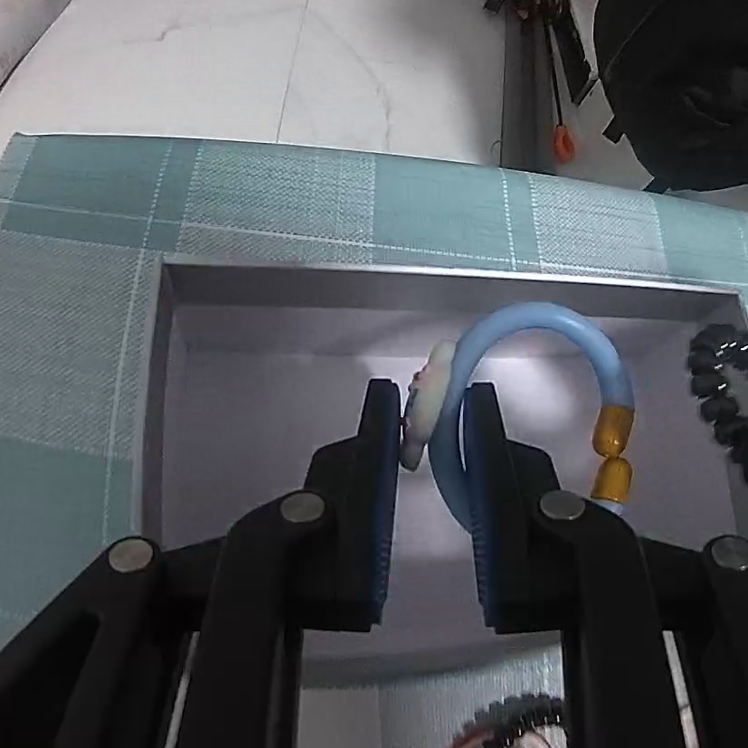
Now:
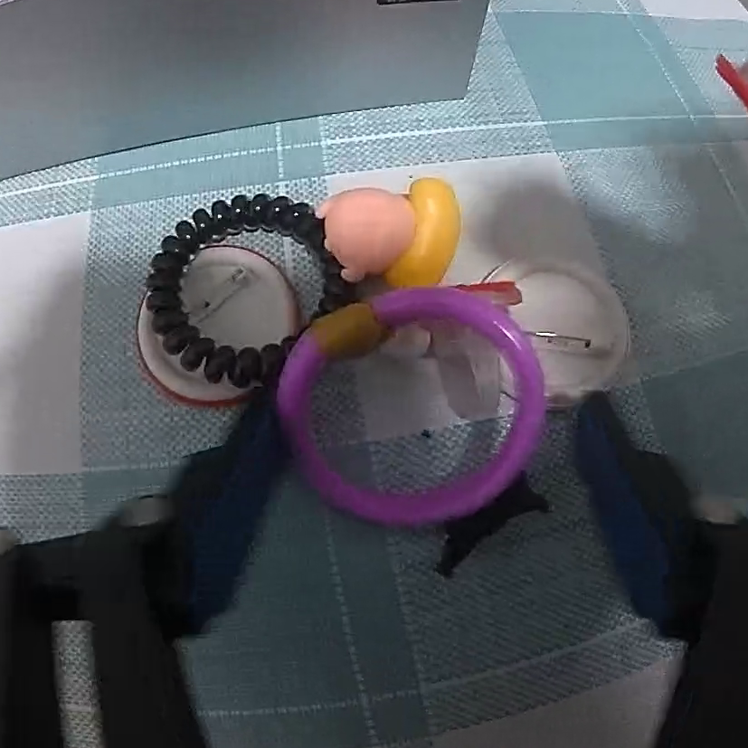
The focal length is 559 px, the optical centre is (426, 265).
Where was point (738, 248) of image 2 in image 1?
out of view
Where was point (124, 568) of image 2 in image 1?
on the gripper
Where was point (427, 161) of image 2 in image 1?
hidden
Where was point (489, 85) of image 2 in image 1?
hidden
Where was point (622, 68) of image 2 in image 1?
out of view
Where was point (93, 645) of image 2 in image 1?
on the gripper
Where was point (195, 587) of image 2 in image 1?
on the gripper
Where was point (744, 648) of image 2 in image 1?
on the gripper
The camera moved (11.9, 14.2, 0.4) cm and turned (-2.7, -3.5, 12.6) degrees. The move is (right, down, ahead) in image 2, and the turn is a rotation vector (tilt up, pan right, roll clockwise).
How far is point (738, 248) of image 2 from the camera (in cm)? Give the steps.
Match in image 1: out of view, so can't triangulate
Depth ≈ 15.9 cm
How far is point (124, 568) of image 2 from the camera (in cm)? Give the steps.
Match in image 1: it moves with the camera, so can't triangulate
Depth ≈ 5.9 cm
